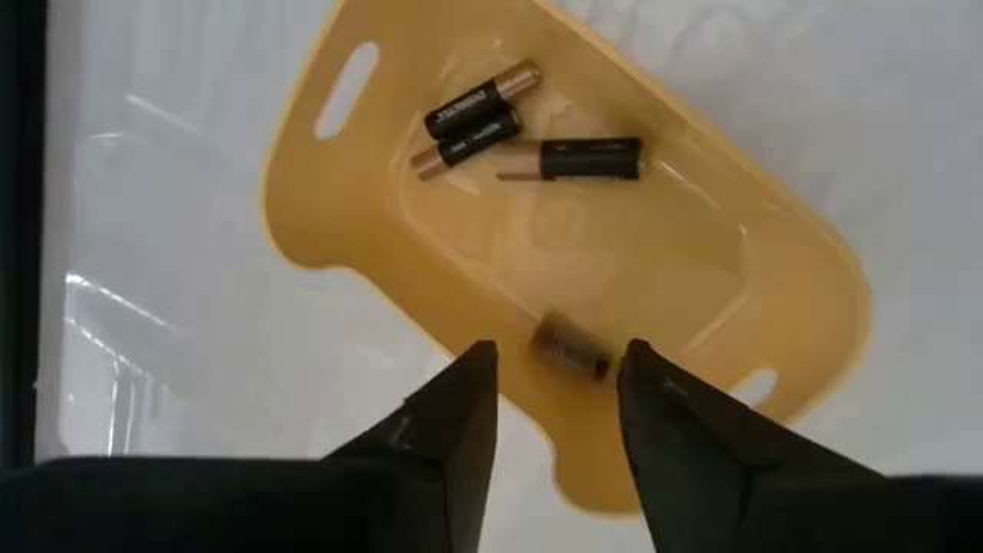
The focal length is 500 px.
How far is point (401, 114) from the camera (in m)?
0.172
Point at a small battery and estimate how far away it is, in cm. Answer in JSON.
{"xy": [499, 125], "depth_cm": 16.9}
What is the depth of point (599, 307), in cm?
18.5
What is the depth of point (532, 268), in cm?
19.0
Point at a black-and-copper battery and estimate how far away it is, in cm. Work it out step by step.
Location: (486, 99)
Opposite edges: (427, 131), (538, 70)
Size in pixels = √((538 − 427)² + (131 − 70)²) = 127 px
True size ≈ 4.3 cm
Depth = focal length × true size / size in pixels = 500 × 4.3 / 127 = 16.9 cm
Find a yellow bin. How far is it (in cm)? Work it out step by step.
Location: (684, 260)
Opposite edges: (321, 38), (728, 389)
Size in pixels = √((728 − 321)² + (389 − 38)²) = 537 px
True size ≈ 17.0 cm
Depth = focal length × true size / size in pixels = 500 × 17.0 / 537 = 15.8 cm
